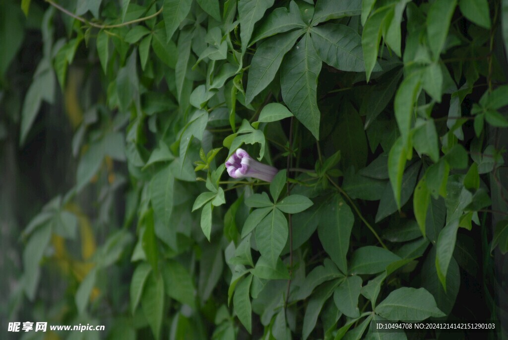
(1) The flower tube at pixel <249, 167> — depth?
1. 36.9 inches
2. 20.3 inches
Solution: 2
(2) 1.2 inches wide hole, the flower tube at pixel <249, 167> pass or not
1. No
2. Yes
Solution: 2
